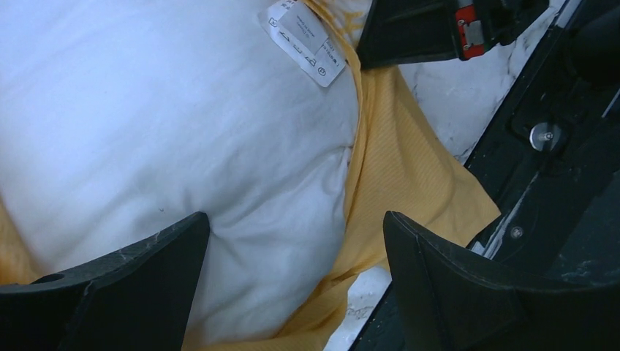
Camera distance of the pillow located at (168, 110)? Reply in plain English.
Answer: The pillow located at (168, 110) is at a depth of 14.5cm.
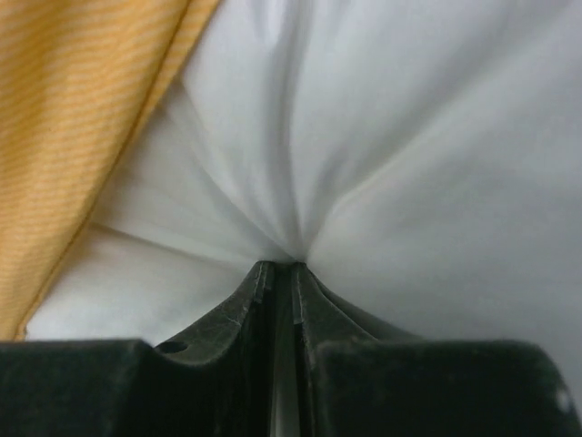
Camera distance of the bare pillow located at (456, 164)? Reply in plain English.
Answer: The bare pillow located at (456, 164) is at a depth of 11.0cm.
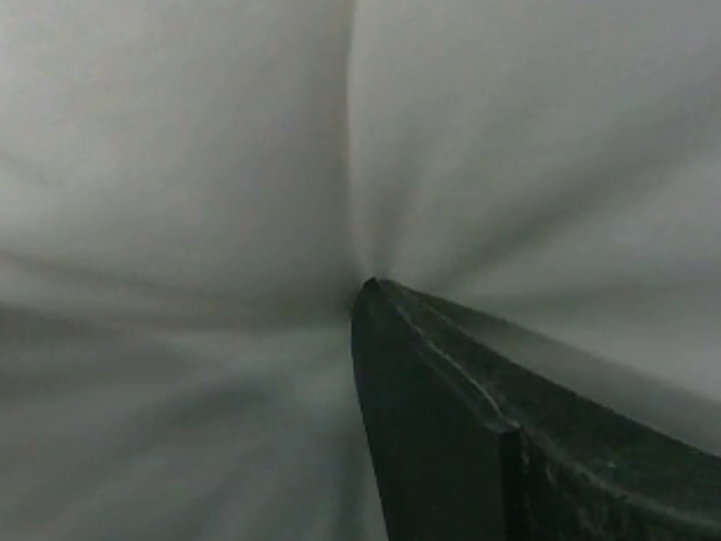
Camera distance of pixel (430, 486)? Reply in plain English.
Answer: Pixel (430, 486) is at a depth of 11.3cm.
